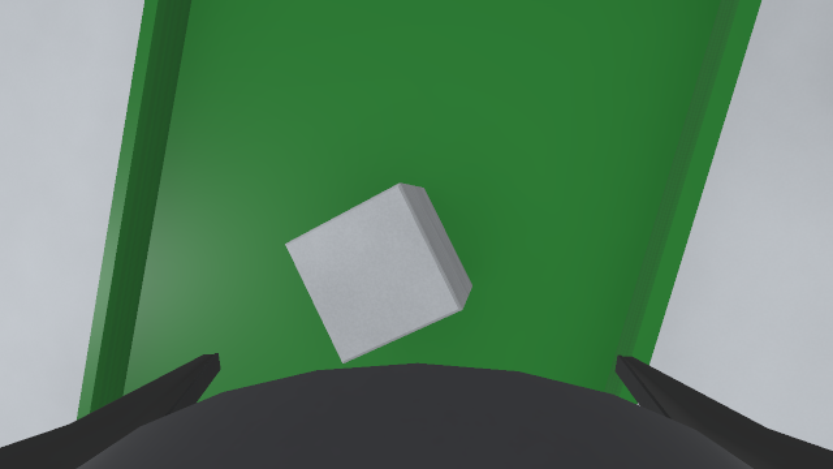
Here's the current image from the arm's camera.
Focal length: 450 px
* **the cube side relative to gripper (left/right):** Left
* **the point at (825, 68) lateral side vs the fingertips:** Right
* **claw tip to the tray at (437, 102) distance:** 10 centimeters
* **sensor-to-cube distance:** 13 centimeters
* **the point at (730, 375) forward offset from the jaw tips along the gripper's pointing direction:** 4 centimeters
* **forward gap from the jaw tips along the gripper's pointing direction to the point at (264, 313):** 7 centimeters
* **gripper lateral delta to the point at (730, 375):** Right 11 centimeters
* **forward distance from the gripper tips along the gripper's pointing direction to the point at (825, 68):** 6 centimeters
